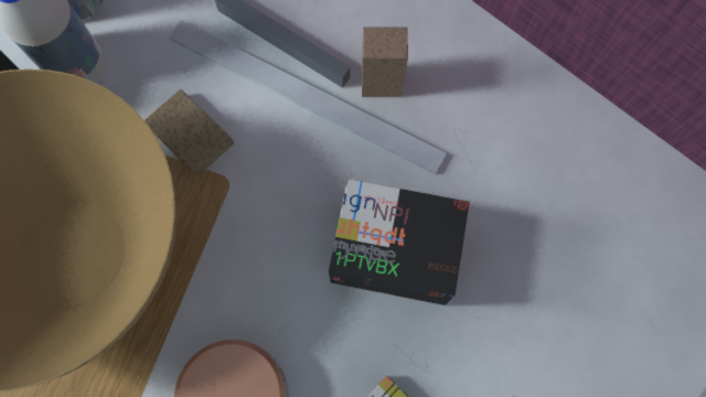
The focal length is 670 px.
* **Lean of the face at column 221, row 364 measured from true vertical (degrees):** 90
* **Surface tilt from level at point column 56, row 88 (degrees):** 73
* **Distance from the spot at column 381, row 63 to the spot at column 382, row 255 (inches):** 6
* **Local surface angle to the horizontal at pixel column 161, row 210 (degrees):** 57
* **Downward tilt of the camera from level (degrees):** 74
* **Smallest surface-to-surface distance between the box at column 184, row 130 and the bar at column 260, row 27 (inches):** 3
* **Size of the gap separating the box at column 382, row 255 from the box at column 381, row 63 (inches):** 4
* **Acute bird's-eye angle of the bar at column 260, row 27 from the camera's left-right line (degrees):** 34
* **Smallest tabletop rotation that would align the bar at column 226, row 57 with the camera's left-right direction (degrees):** 29
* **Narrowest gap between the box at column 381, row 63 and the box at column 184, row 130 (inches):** 5
